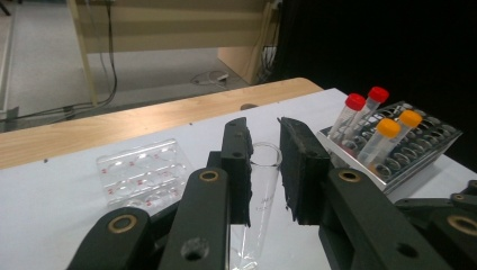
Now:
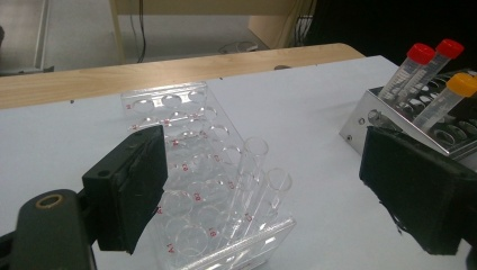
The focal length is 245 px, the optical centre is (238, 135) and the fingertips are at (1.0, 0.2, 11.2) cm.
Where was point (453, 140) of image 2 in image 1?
[390, 171]
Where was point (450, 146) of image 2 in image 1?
[387, 178]
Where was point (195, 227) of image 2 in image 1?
out of view
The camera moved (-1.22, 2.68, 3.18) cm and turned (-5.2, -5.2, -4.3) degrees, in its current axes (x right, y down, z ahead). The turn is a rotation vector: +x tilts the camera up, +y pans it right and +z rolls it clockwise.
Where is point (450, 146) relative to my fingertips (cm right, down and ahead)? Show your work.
In image 1: (387, 178)
Lens distortion: small
Corrected for the turn = (387, 178) rotated by (5.2, 5.2, 4.3) degrees = (414, 170)
Shift in x = 414 - 450 = -36 px
Pixels from centre = 414 - 238 = 176 px
Depth = (focal length · move right - pixels from centre · move ahead) / shift = (245 · (-1.22) - 176 · 3.18) / (-36) = (-298.9 - 559.68) / (-36) = -858.58 / (-36) = 23.8 cm
Right of the camera ≈ 20.9 cm
Down from the camera ≈ 1.2 cm
From the fingertips = (right, down, depth) - fingertips = (20.9, 1.2, 23.8) - (1.0, 0.2, 11.2) = (19.9, 1.0, 12.6) cm
Would the fingertips close on that exact spot? no
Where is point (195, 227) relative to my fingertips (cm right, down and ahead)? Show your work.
In image 1: out of view, so can't triangulate
Depth by eye ≈ 14.2 cm
Right of the camera = (x - centre x) · depth / focal length = (195 - 238) · 14.2 / 245 = -2.5 cm
Down from the camera = (y - centre y) · depth / focal length = (227 - 135) · 14.2 / 245 = 5.3 cm
From the fingertips = (right, down, depth) - fingertips = (-2.5, 5.3, 14.2) - (1.0, 0.2, 11.2) = (-3.5, 5.1, 3.0) cm
Would the fingertips close on that exact spot? no
